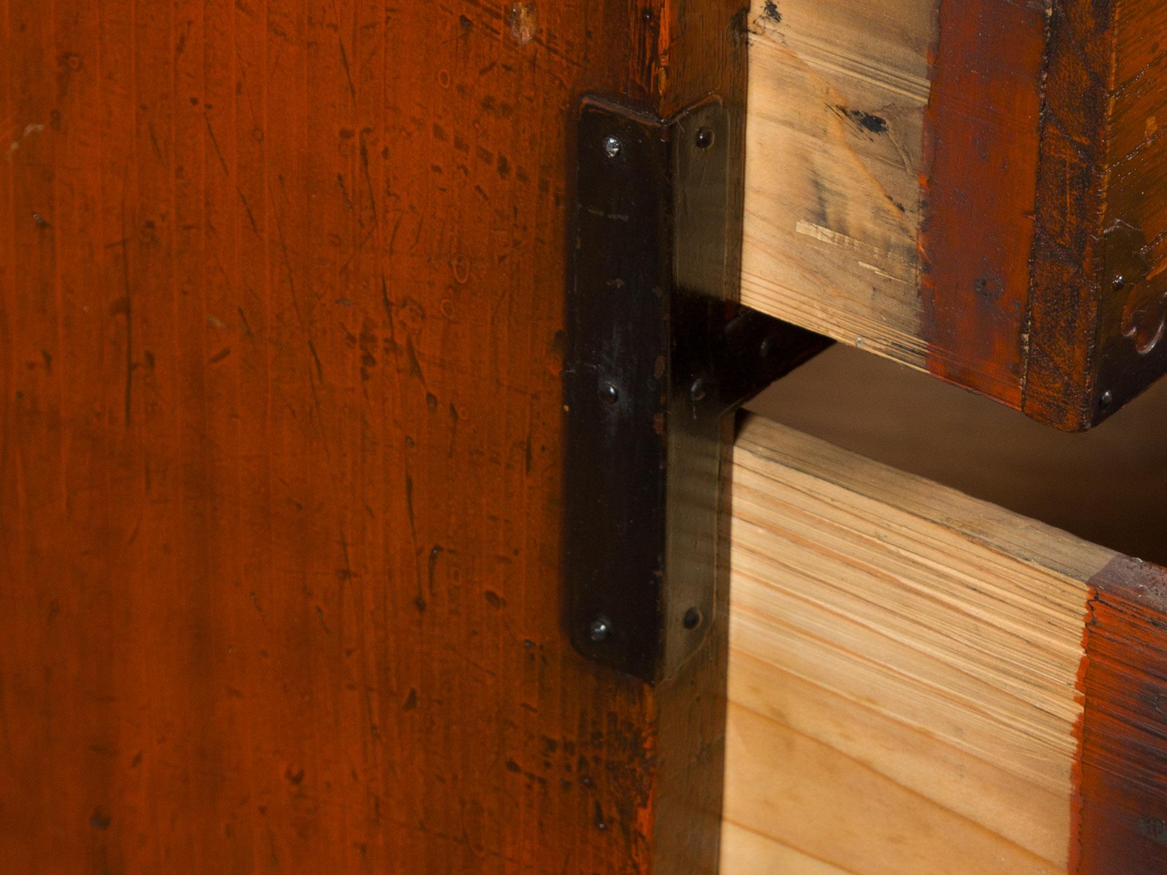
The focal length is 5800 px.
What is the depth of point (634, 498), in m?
0.992
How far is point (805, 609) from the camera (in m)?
1.007
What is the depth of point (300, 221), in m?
1.011
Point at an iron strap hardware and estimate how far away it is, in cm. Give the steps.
Location: (654, 384)
Edge pixels: (641, 675), (661, 118)
Span in pixels = sqrt((661 - 641)**2 + (675 - 118)**2) = 557 px
True span ~ 9.5 cm
Depth = focal length * true span / span in pixels = 5800 * 9.5 / 557 = 98.9 cm
